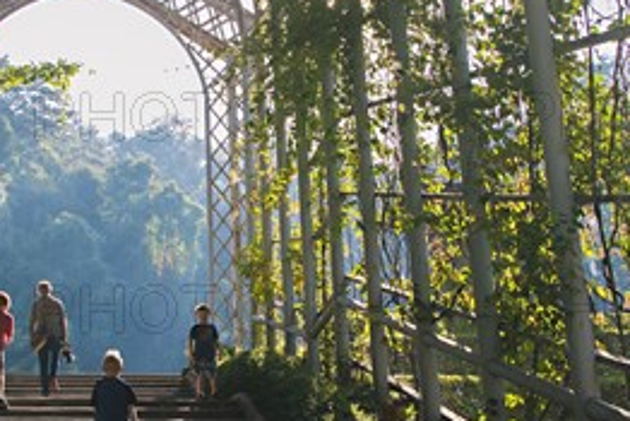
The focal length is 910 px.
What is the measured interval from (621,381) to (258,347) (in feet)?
15.8

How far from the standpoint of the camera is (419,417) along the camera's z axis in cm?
719

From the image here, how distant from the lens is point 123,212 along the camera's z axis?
52625mm

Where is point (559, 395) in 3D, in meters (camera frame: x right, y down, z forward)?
(1.30, 0.99, 4.99)

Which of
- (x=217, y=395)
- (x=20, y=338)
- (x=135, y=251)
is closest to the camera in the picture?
(x=217, y=395)

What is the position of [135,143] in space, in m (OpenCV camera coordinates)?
(-14.37, -5.41, 72.23)

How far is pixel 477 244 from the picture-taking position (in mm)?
6040

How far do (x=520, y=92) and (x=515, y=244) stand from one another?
961mm

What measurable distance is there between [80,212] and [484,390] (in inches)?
1940

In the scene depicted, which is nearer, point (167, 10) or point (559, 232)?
point (559, 232)

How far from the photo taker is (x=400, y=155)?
7044mm

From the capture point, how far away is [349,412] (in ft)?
23.2

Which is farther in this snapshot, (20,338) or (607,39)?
(20,338)

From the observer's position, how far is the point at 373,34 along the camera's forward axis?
7.65m

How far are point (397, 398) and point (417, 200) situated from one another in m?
2.11

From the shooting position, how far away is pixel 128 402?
6954mm

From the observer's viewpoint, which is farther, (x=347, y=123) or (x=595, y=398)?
(x=347, y=123)

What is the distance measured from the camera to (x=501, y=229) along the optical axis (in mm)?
5610

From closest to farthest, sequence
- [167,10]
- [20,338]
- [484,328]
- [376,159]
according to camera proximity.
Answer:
[484,328] → [376,159] → [167,10] → [20,338]

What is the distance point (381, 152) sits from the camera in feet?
24.0

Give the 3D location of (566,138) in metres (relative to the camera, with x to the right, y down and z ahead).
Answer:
(1.50, -0.44, 5.54)

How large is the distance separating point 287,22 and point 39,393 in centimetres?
584

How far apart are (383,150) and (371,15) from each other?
115 cm
